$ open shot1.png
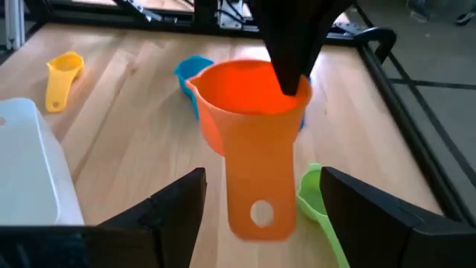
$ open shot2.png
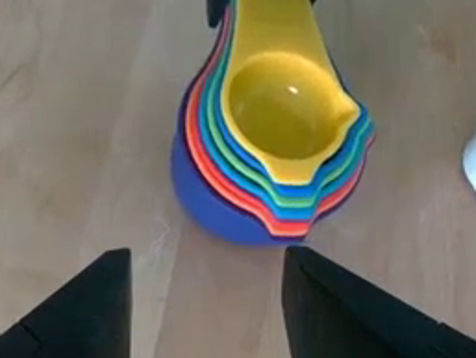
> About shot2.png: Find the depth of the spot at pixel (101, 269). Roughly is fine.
0.09 m.
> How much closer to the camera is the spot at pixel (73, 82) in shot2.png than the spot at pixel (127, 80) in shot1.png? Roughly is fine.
0.12 m.
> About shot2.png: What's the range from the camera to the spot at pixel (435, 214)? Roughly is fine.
0.34 m.
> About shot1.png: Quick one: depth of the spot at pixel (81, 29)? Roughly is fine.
0.53 m.
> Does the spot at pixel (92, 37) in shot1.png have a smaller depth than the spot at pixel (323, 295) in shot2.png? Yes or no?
No.
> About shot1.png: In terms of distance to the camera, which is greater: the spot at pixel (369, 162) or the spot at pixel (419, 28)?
The spot at pixel (419, 28).
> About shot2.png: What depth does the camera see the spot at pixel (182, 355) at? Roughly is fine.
0.27 m.
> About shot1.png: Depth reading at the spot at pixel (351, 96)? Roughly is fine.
0.46 m.
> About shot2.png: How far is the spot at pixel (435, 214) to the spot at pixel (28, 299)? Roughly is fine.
0.22 m.
